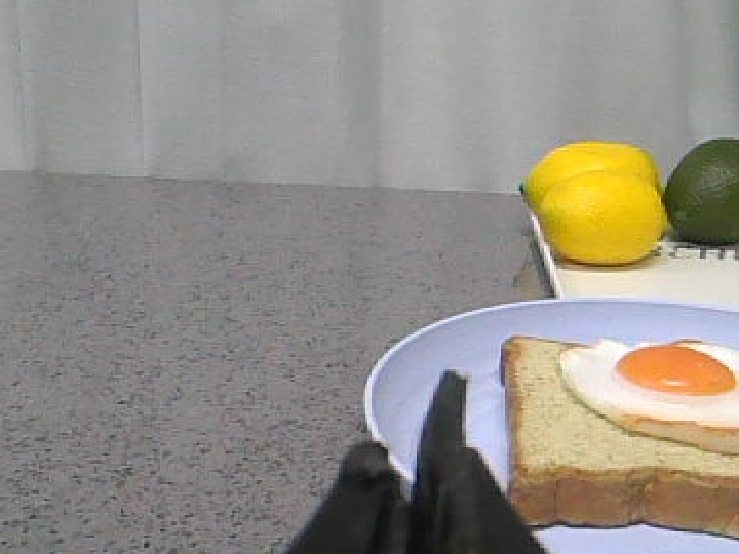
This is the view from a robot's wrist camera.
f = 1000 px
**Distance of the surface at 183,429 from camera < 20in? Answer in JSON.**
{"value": true}

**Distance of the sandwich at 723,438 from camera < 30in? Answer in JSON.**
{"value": true}

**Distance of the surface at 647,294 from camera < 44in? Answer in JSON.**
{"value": true}

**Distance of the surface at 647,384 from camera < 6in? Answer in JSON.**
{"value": false}

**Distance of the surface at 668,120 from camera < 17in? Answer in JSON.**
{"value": false}

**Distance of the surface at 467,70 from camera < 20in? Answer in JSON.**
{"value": false}

